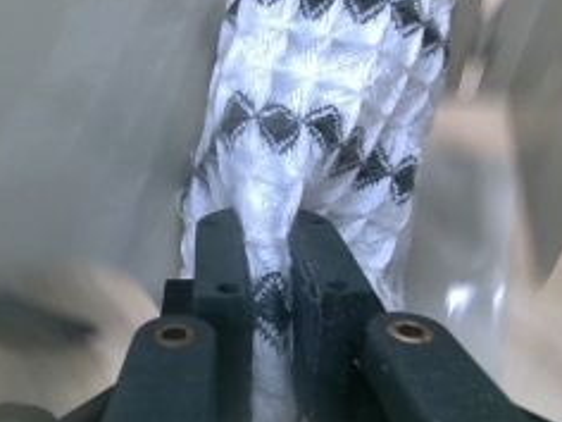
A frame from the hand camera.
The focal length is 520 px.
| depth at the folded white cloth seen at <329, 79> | 0.116 metres. |
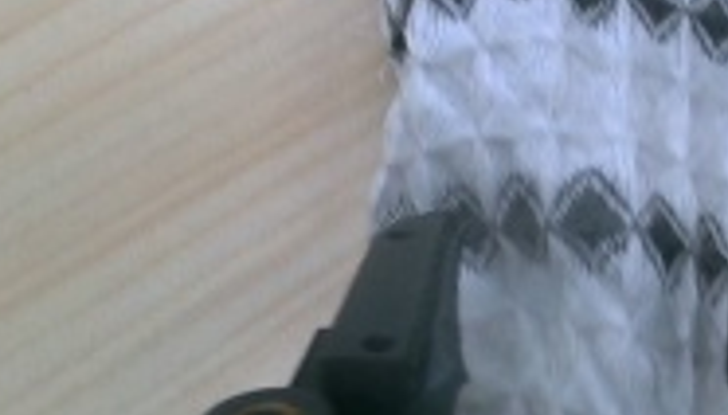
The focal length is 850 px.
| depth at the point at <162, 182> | 0.155 metres. |
